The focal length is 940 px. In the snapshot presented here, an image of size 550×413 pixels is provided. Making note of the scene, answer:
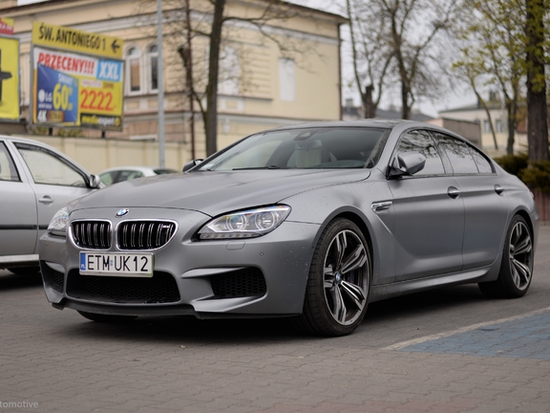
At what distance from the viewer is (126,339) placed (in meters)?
6.28

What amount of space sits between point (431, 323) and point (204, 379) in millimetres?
2469

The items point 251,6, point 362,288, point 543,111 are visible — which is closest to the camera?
point 362,288

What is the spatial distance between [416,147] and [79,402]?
3.95 metres

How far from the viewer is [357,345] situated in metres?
5.93

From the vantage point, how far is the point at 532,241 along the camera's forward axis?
871cm

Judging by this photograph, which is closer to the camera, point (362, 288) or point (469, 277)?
point (362, 288)

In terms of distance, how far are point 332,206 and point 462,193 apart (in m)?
1.92

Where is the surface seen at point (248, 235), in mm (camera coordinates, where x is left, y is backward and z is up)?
(161, -5786, -179)

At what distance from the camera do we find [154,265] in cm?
583

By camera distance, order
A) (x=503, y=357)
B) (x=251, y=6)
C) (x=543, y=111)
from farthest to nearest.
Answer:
(x=251, y=6) > (x=543, y=111) > (x=503, y=357)

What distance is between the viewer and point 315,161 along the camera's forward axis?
7.09m

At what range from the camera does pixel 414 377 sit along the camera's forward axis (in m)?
4.92

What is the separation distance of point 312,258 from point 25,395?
2.06m

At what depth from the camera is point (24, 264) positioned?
9.62 m

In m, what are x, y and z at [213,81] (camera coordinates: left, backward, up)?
(1.77, -27.03, 3.57)

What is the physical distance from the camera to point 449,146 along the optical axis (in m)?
8.02

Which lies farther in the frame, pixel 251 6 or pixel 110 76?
pixel 251 6

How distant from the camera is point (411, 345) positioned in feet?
19.3

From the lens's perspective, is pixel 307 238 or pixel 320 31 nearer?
pixel 307 238

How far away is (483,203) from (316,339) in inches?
99.5

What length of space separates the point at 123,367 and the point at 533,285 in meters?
5.35

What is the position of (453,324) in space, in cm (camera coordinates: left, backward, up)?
(-129, -684, -86)
